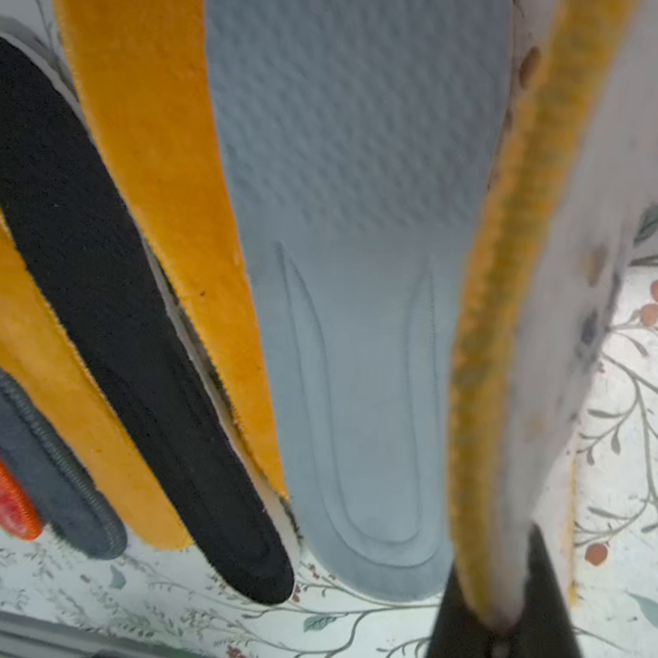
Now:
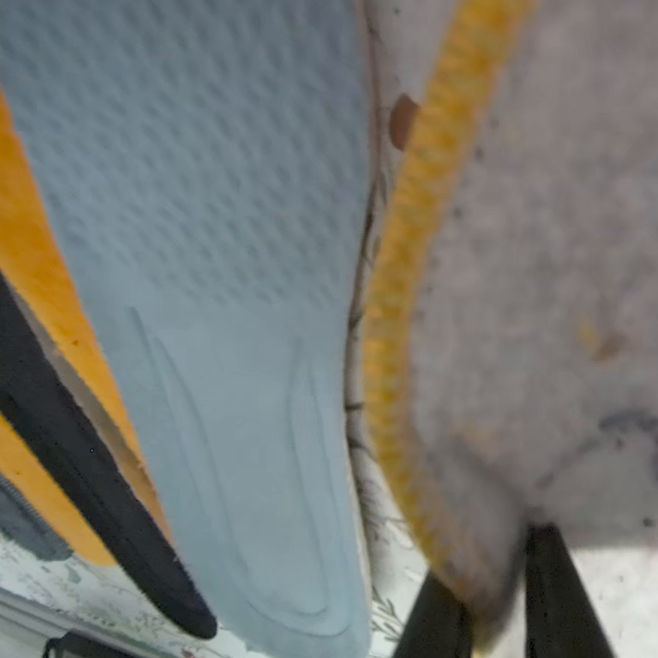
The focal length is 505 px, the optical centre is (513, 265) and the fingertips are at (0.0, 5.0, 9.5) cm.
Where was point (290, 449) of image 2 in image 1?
[409, 370]
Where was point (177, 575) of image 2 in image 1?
[255, 538]
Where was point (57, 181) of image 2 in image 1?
[236, 133]
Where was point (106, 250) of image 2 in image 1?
[267, 191]
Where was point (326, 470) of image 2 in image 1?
[434, 385]
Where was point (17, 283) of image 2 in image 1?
[156, 242]
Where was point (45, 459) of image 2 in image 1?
[133, 429]
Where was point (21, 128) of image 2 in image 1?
[215, 89]
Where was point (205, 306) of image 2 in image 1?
[349, 235]
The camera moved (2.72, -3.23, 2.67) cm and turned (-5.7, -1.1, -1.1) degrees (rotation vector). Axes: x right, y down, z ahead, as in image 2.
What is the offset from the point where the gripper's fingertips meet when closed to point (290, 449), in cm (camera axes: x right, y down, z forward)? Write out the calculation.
Same point in image 1: (409, 370)
Lens distortion: small
With the camera's turn undone = (409, 370) rotated by (5.7, 1.1, 1.1) degrees = (419, 316)
Shift in y = 316 − 449 = -133 px
Pixels from centre = 316 − 265 = 51 px
Depth = (focal length × move down − pixels from centre × move ahead) / shift = (505 × (-3.23) − 51 × 2.67) / (-133) = (-1631.15 − 136.17) / (-133) = -1767.32 / (-133) = 13.3 cm
Right of the camera ≈ -5.9 cm
Down from the camera ≈ 4.6 cm
From the fingertips = (right, down, depth) − fingertips = (-5.9, 4.6, 13.3) − (0.0, 5.0, 9.5) = (-5.9, -0.4, 3.8) cm
Would closing now pinch that exact spot? no
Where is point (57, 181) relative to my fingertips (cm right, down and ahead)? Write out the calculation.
Same point in image 1: (236, 133)
Lens distortion: small
With the camera's turn undone = (236, 133) rotated by (5.7, 1.1, 1.1) degrees = (243, 74)
Shift in x = 243 − 57 = 186 px
Pixels from centre = 243 − 513 = -270 px
Depth = (focal length × move right − pixels from centre × move ahead) / shift = (505 × 2.72 − (-270) × 2.67) / 186 = (1373.6 − (-720.9)) / 186 = 2094.5 / 186 = 11.3 cm
Right of the camera ≈ -10.2 cm
Down from the camera ≈ -1.7 cm
From the fingertips = (right, down, depth) − fingertips = (-10.2, -1.7, 11.3) − (0.0, 5.0, 9.5) = (-10.2, -6.7, 1.8) cm
Would closing now pinch that exact spot? no
